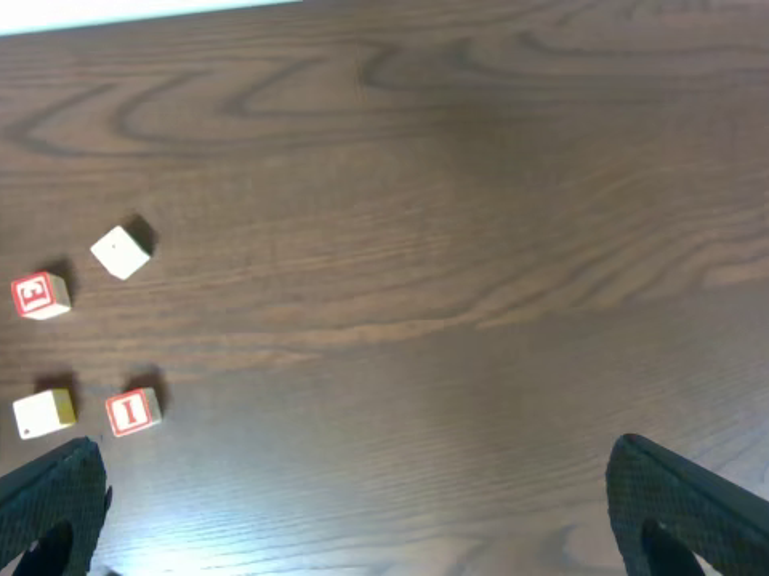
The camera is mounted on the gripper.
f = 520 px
[INFO] measured fingertip distance to the plain pale block at (117, 250): 39.5 cm.
[INFO] the cube at (39, 290) from gripper fingertips: 41.6 cm.
